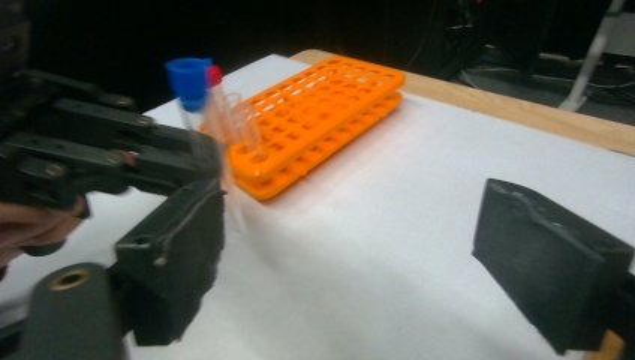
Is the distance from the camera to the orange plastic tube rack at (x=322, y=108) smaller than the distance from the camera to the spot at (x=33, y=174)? Nope.
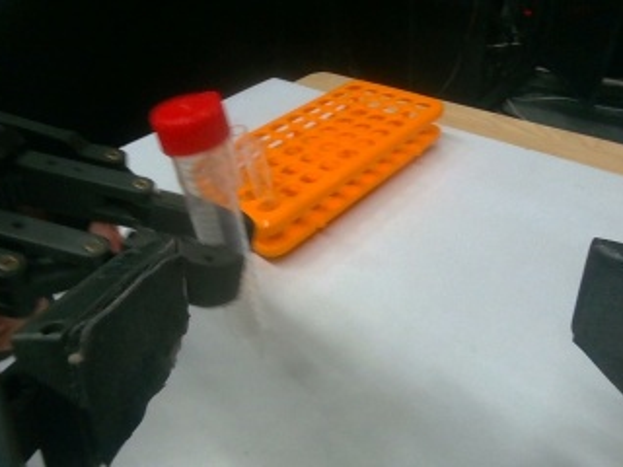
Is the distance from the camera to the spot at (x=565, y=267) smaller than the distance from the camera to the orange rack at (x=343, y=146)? Yep.
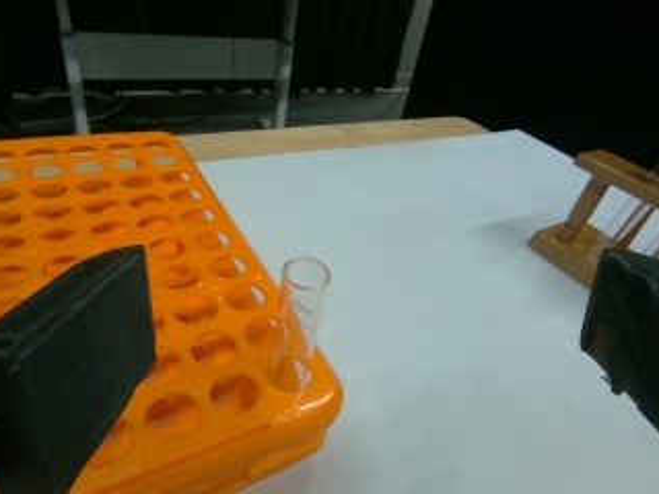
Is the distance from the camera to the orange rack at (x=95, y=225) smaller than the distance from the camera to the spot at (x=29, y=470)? Nope.
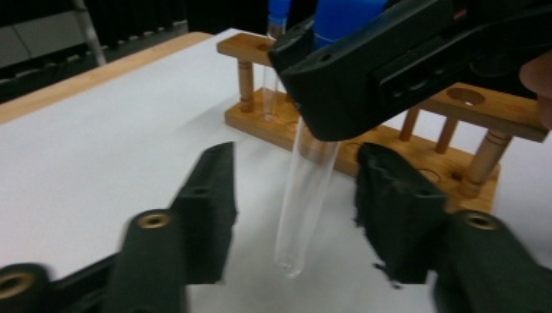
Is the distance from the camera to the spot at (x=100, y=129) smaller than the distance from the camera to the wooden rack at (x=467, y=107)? Nope.
